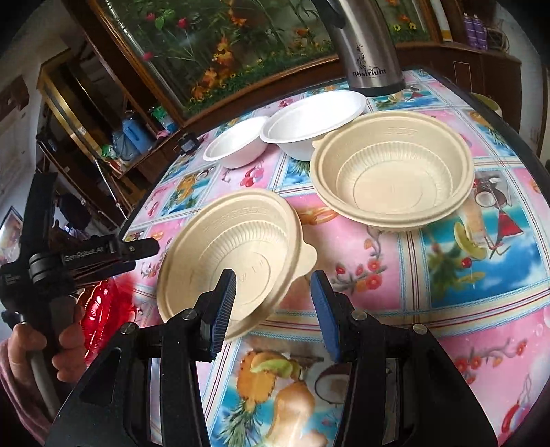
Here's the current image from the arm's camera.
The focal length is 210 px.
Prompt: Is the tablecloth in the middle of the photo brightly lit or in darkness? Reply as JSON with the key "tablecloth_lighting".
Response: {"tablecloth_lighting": "brightly lit"}

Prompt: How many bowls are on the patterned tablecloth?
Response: Four bowls

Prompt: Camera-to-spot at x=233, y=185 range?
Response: 0.320 metres

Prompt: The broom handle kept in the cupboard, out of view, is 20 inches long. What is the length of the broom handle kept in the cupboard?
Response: 20 inches

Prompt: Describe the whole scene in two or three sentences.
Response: Pale bowls and a tall metallic container stand on a table covered with a colourful cloth printed with fruit. Black gripper fingers reach in from the bottom edge, and a hand holds a black device at the left. The view is tilted, with a large floral picture or panel in the background.

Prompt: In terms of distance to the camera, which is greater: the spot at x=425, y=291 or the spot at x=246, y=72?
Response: The spot at x=246, y=72

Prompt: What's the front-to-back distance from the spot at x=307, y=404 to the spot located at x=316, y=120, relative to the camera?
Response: 0.192 metres

